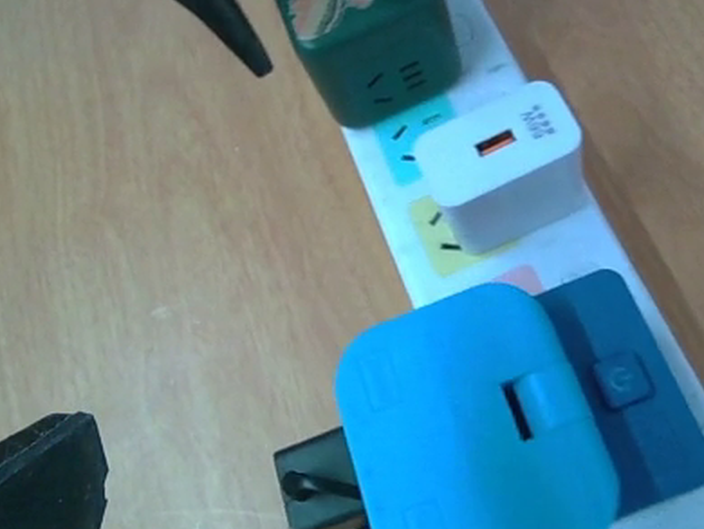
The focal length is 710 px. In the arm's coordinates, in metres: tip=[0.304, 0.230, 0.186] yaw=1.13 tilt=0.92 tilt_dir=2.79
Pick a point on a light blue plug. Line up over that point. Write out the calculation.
Light blue plug: pixel (472, 450)
Spot straight below the gripper: (465, 491)
Offset right in the picture ≈ 0.002 m
Offset up in the picture ≈ 0.008 m
Picture right, in the arm's axes = (cos(yaw), sin(yaw)) = (cos(1.13), sin(1.13)) = (0.427, 0.904)
Picture up, in the arm's axes = (-sin(yaw), cos(yaw)) = (-0.904, 0.427)
Move = offset right × picture right + offset up × picture up = 0.002 × (0.427, 0.904) + 0.008 × (-0.904, 0.427) = (-0.006, 0.005) m
New position = tip + move = (0.304, 0.230) + (-0.006, 0.005) = (0.298, 0.235) m
Distance to move = √((-0.006)² + 0.005²) = 0.008 m
Lined up to begin with (within 0.02 m)? 0.008 < 0.02, so yes
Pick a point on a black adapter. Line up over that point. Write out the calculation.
Black adapter: pixel (311, 473)
Spot straight below the gripper: (465, 491)
Offset right in the picture ≈ -0.045 m
Offset up in the picture ≈ 0.007 m
Picture right, in the arm's axes = (cos(yaw), sin(yaw)) = (cos(1.13), sin(1.13)) = (0.427, 0.904)
Picture up, in the arm's axes = (-sin(yaw), cos(yaw)) = (-0.904, 0.427)
Move = offset right × picture right + offset up × picture up = -0.045 × (0.427, 0.904) + 0.007 × (-0.904, 0.427) = (-0.026, -0.038) m
New position = tip + move = (0.304, 0.230) + (-0.026, -0.038) = (0.278, 0.192) m
Distance to move = √((-0.026)² + (-0.038)²) = 0.046 m
Lined up to begin with (within 0.02 m)? 0.046 ≥ 0.02, so no
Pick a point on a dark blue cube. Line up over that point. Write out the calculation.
Dark blue cube: pixel (643, 405)
Spot straight below the gripper: (465, 491)
Offset right in the picture ≈ 0.043 m
Offset up in the picture ≈ 0.020 m
Picture right, in the arm's axes = (cos(yaw), sin(yaw)) = (cos(1.13), sin(1.13)) = (0.427, 0.904)
Picture up, in the arm's axes = (-sin(yaw), cos(yaw)) = (-0.904, 0.427)
Move = offset right × picture right + offset up × picture up = 0.043 × (0.427, 0.904) + 0.020 × (-0.904, 0.427) = (0.000, 0.047) m
New position = tip + move = (0.304, 0.230) + (0.000, 0.047) = (0.304, 0.277) m
Distance to move = √(0.000² + 0.047²) = 0.047 m
Lined up to begin with (within 0.02 m)? 0.047 ≥ 0.02, so no
